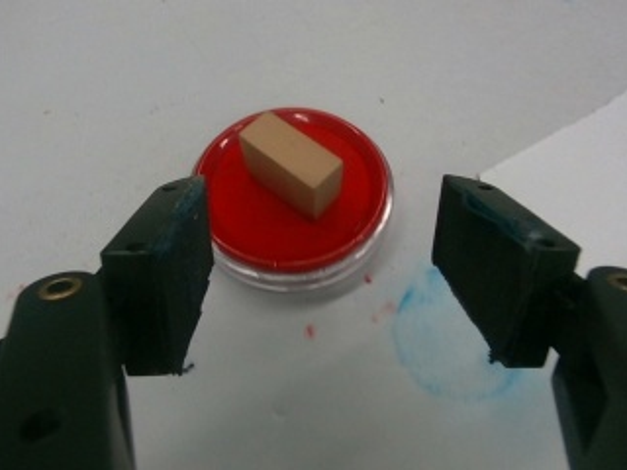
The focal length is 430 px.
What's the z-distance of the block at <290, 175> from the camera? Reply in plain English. I'd estimate 0.140 m.
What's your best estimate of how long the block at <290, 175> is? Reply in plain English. close to 0.040 m
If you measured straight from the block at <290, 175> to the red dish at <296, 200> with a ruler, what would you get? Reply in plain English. It's about 0.013 m.
